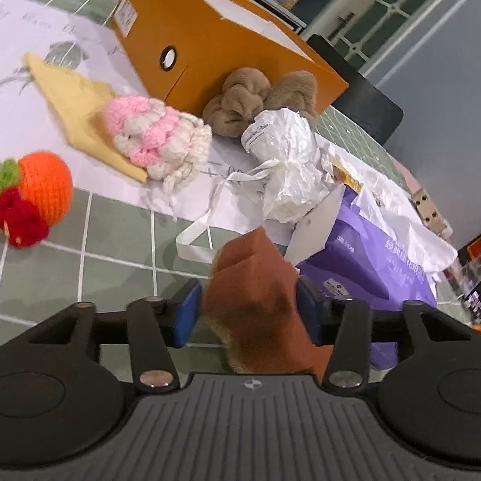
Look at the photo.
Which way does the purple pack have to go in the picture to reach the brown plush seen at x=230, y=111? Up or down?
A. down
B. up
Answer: B.
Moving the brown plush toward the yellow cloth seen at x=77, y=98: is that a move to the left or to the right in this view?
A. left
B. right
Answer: A.
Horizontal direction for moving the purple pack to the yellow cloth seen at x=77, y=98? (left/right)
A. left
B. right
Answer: A.
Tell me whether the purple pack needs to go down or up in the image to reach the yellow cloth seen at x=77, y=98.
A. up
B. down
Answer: A.
